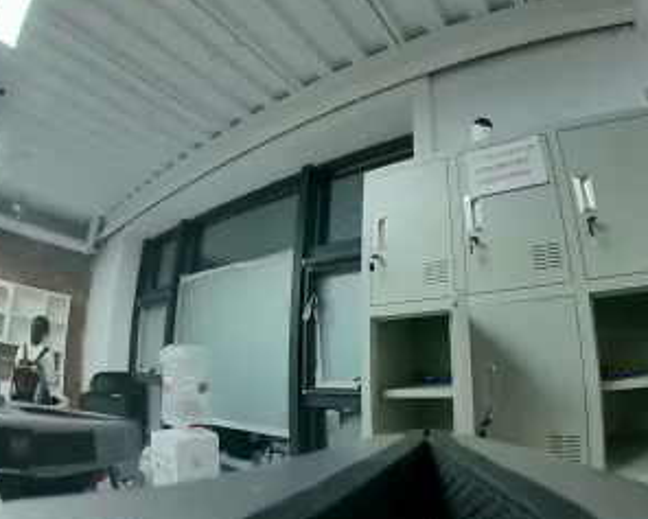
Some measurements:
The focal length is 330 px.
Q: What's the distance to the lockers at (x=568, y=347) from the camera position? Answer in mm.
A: 570 millimeters
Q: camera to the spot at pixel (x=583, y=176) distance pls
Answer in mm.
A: 631 millimeters
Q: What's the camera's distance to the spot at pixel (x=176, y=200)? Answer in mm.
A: 3269 millimeters
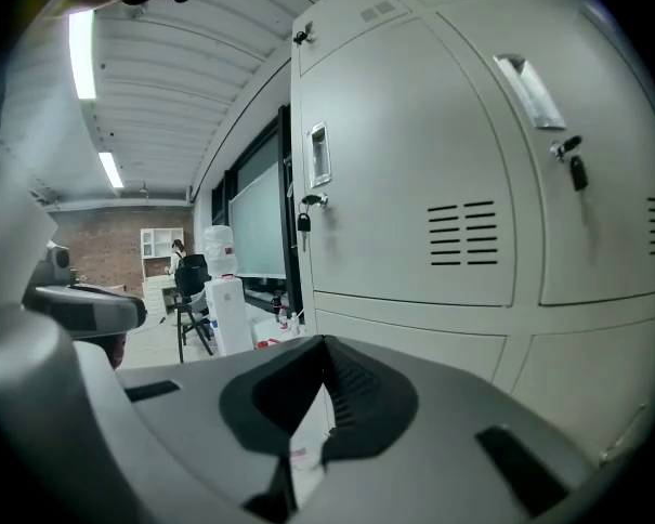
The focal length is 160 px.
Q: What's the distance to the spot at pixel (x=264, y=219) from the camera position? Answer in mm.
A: 1759 millimeters
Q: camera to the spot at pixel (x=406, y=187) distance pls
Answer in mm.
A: 159 millimeters
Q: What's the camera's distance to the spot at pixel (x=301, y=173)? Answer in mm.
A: 256 millimeters
